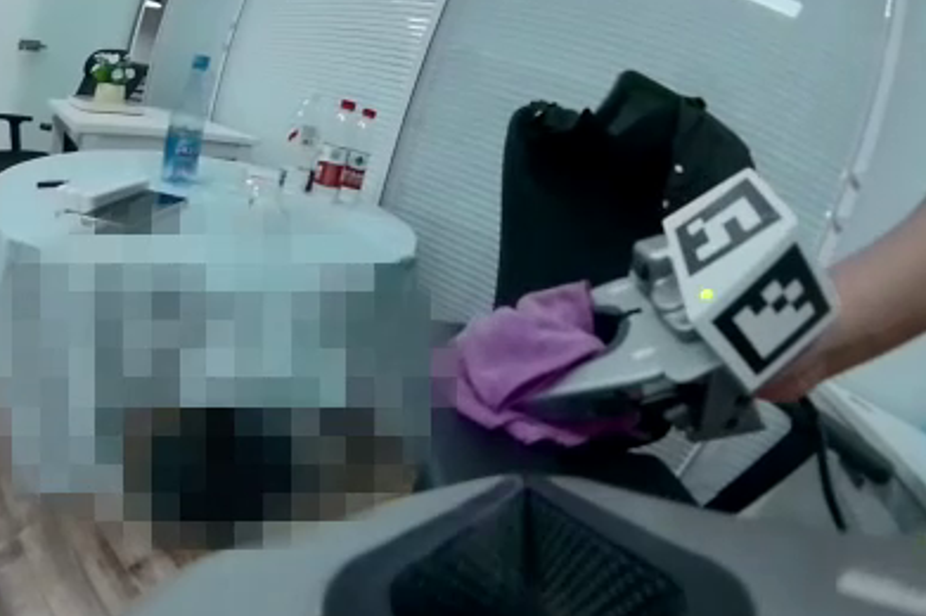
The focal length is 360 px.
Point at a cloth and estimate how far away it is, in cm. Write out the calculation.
Location: (519, 351)
Endpoints: (455, 404), (583, 361)
Size in pixels = √((583 - 455)² + (404 - 361)²) = 135 px
Real size ≈ 8.3 cm
Depth = focal length × real size / size in pixels = 360 × 8.3 / 135 = 22.1 cm
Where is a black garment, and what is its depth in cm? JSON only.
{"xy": [593, 183], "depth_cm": 56.2}
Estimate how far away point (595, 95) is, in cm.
78.2
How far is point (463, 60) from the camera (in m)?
0.864
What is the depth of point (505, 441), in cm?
20.7
